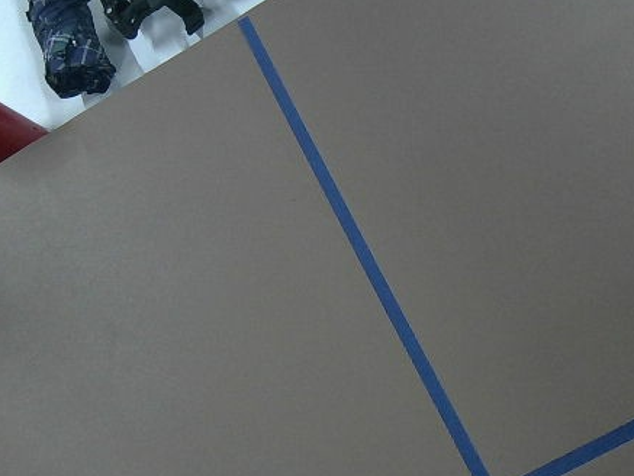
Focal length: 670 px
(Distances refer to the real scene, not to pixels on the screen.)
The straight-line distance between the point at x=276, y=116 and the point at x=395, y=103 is 9 cm.
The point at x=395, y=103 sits 49 cm from the camera.
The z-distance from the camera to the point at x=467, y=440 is 42 cm.
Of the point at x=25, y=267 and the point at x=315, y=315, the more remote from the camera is the point at x=25, y=267.
